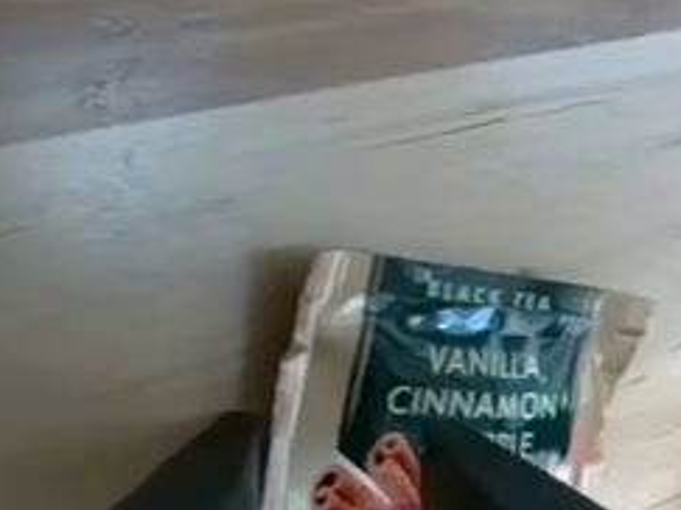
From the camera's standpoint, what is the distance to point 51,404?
0.311 feet

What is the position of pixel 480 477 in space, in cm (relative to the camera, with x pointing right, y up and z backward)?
(1.3, -2.1, -8.7)

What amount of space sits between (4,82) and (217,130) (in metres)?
0.02

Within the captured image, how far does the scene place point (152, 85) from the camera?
98 millimetres

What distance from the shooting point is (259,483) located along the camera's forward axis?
0.328ft

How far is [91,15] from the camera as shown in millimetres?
93

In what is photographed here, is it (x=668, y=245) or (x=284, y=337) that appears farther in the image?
(x=668, y=245)

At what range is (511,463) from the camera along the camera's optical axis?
9.2 centimetres

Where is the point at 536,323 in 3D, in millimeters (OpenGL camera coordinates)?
(25, -9, -120)

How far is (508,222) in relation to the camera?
13.2 cm

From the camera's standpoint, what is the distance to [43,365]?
0.307 ft

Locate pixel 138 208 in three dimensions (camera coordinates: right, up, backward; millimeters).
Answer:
(-22, 5, -98)

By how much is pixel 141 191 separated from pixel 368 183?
3.1cm

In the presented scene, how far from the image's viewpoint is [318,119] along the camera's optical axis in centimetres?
11.1

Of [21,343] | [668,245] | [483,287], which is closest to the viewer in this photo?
[21,343]

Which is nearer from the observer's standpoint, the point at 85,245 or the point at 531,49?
the point at 85,245

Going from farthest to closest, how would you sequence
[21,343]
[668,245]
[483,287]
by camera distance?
1. [668,245]
2. [483,287]
3. [21,343]

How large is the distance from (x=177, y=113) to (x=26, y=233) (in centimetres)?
2.1

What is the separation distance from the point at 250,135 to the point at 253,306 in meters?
0.02

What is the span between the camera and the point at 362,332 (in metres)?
0.11

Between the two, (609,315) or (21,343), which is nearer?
(21,343)
